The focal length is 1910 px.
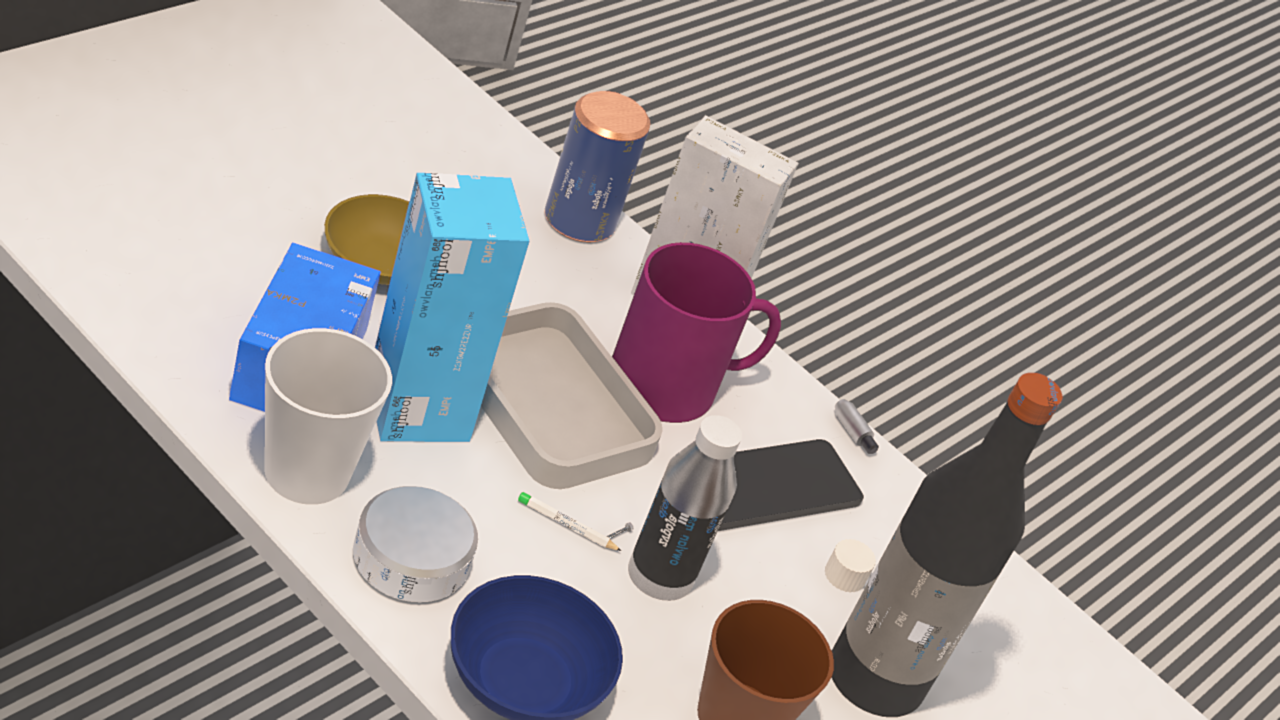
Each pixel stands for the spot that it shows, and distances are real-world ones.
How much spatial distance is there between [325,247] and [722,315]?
13.17 inches

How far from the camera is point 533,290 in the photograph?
5.301ft

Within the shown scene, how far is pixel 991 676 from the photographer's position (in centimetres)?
143.6

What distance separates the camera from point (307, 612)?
241.6 cm

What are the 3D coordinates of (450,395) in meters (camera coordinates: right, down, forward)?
(-0.141, 0.026, 1.424)

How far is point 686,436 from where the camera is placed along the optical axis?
5.040ft

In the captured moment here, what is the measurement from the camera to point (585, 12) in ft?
11.810

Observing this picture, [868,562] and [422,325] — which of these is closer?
[422,325]

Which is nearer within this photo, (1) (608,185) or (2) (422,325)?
(2) (422,325)

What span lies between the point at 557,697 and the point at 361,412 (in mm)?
237

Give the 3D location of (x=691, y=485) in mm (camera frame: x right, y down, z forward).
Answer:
(36, 87, 1330)

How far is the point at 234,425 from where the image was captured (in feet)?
4.643

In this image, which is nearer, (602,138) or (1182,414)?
(602,138)

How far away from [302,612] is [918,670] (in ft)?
4.078

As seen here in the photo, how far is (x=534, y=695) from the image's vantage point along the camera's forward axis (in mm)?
1305

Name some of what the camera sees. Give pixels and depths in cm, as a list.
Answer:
- bottle (687, 512): 134.0 cm
- can (415, 543): 133.3 cm

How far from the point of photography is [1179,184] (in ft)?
12.212

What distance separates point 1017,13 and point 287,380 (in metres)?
2.972
